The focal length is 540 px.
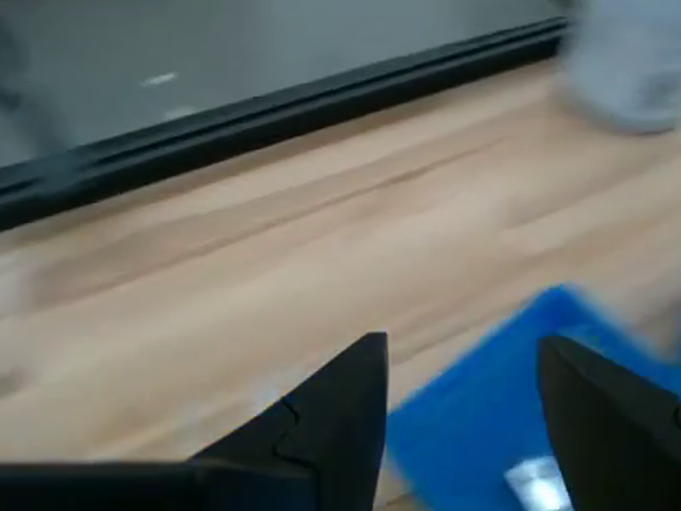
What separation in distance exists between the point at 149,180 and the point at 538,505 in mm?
295

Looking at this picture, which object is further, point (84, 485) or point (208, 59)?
point (208, 59)

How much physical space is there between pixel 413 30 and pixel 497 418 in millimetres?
1944

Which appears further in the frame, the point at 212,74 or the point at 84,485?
the point at 212,74

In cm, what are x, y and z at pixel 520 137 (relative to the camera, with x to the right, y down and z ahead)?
(13.0, -8.5, 37.6)

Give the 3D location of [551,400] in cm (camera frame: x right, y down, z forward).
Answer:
(3.8, 2.6, 9.2)

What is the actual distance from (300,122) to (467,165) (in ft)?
0.39

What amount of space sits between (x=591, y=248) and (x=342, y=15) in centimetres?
192.4

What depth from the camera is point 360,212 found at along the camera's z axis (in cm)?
34.4

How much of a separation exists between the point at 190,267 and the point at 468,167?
0.621ft

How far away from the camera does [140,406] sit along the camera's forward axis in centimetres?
28.1

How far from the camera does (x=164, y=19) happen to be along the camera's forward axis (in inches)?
79.26

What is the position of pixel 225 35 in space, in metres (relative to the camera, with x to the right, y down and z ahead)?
(-0.390, -0.763, 1.960)

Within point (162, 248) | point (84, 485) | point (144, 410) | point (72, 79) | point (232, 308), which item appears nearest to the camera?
point (84, 485)

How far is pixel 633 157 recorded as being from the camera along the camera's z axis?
36.1 cm

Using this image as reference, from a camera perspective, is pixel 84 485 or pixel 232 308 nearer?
pixel 84 485

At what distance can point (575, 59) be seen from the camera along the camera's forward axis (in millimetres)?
372

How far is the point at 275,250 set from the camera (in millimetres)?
331

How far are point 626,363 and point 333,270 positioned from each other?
0.549ft

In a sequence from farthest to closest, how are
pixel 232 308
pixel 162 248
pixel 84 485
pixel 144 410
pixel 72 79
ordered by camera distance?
1. pixel 72 79
2. pixel 162 248
3. pixel 232 308
4. pixel 144 410
5. pixel 84 485

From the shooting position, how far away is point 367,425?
0.272ft

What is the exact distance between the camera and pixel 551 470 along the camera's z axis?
23.5 cm

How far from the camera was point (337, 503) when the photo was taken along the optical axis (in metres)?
0.07
